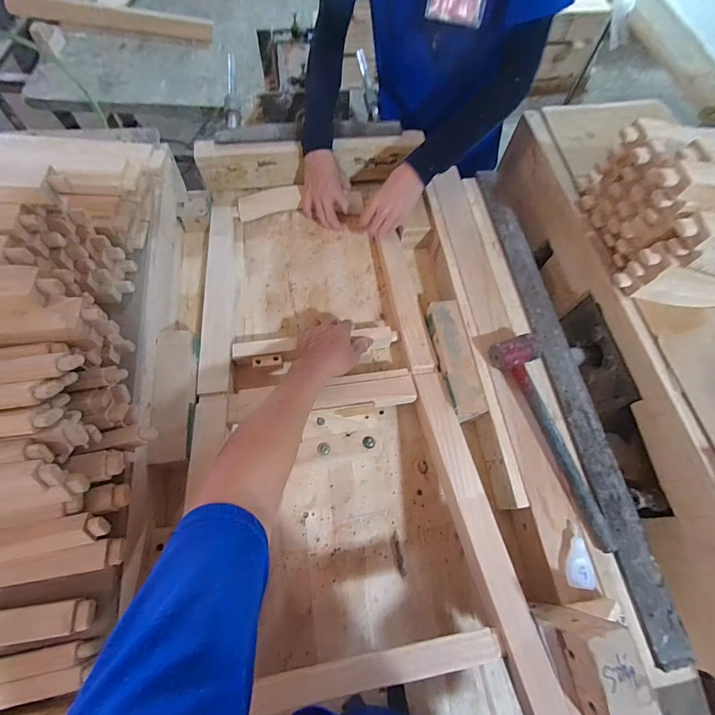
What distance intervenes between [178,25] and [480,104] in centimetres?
120.7

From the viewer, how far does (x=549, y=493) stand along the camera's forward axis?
0.525 meters

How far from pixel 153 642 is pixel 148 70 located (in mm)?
1595

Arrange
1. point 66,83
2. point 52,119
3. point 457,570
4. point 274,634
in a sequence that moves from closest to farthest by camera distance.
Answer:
point 274,634 < point 457,570 < point 66,83 < point 52,119

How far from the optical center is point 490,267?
0.692 metres

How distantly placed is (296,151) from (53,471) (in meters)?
0.719

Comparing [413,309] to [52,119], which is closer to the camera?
[413,309]

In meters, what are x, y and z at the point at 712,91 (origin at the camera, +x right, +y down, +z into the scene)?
(1.352, -1.013, 1.391)

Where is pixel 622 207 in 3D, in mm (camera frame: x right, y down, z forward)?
(411, -233, 567)

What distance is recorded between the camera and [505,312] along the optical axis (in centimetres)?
65.4

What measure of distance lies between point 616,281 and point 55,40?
178.7 centimetres

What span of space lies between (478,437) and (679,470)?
0.276m

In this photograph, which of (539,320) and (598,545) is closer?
(598,545)

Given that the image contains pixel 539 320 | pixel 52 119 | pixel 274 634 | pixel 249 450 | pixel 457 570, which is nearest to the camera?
pixel 249 450

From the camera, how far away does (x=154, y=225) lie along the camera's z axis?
638 millimetres

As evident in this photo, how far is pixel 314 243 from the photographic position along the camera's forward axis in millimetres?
791

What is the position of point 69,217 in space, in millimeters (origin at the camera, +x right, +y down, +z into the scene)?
(-372, -181, 471)

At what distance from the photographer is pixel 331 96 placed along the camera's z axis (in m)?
0.739

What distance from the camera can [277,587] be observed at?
0.519m

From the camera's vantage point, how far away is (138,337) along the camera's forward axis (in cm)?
53.5

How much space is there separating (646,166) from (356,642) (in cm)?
79.3

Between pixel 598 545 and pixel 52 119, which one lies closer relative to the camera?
pixel 598 545

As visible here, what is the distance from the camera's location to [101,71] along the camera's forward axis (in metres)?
1.196
